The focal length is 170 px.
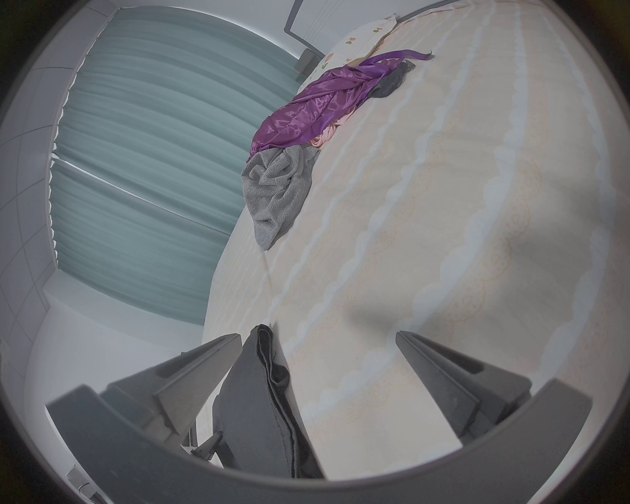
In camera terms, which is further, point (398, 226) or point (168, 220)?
point (168, 220)

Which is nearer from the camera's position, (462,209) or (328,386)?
(462,209)

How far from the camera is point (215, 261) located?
1.705 metres

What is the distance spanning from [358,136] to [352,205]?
13.6 centimetres

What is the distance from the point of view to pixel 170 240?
1406 millimetres

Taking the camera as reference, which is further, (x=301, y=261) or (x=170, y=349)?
(x=170, y=349)

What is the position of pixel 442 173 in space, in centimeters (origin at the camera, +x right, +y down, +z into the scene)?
(10.0, -6.2, 10.7)

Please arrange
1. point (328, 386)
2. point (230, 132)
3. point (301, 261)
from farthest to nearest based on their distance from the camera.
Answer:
point (230, 132)
point (301, 261)
point (328, 386)

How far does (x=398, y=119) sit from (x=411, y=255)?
0.179 m

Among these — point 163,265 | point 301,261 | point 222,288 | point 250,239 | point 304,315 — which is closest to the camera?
point 304,315

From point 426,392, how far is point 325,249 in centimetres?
16.1

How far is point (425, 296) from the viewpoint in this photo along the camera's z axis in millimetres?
95

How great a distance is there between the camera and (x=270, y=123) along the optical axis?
32.5 cm

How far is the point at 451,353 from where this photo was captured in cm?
5.2

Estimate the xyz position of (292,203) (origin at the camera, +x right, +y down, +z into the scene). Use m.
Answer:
(-0.038, -0.083, 0.283)

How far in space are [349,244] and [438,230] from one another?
3.31 inches

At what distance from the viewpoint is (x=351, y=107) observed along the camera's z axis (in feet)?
0.874

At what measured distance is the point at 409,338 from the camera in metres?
0.075

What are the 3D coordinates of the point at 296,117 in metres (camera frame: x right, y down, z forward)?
(-0.039, -0.291, 0.307)

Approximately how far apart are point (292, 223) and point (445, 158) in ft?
0.804

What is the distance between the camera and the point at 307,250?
226mm

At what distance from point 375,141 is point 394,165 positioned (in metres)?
0.067

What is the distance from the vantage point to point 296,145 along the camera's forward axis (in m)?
0.324
